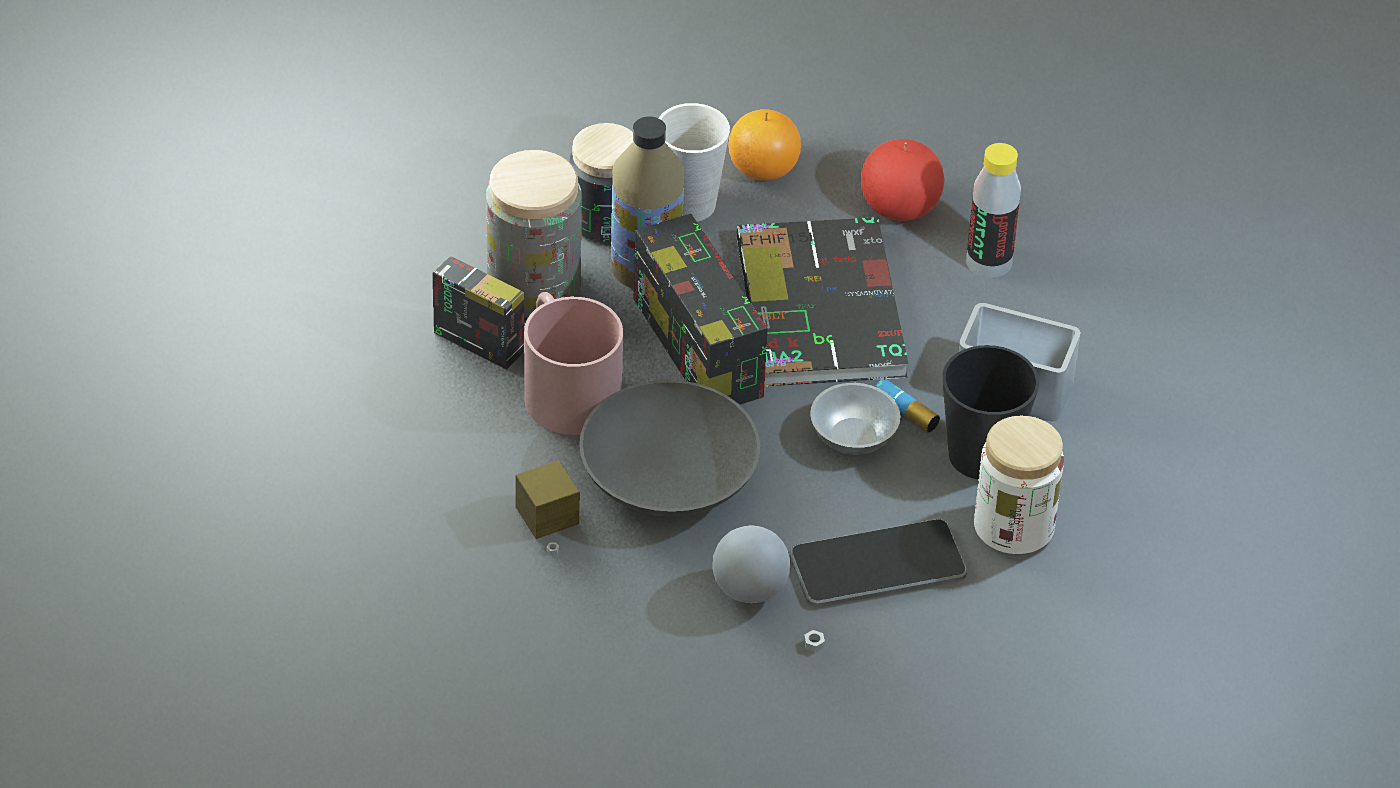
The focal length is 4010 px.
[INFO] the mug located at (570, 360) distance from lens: 3.64 metres
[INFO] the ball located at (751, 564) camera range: 3.40 metres
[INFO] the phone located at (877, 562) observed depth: 3.48 metres
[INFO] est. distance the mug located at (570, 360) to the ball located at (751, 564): 0.33 metres
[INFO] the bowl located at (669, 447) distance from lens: 3.57 metres
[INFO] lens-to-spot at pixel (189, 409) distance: 3.59 metres
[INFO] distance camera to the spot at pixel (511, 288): 3.60 metres
